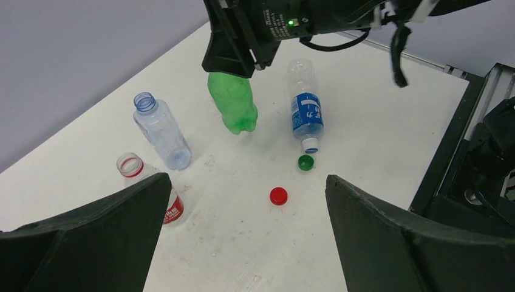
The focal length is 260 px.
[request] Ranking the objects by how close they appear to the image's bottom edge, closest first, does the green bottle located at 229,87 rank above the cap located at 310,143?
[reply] No
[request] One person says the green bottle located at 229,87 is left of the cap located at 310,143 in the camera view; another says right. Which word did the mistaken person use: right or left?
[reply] Right
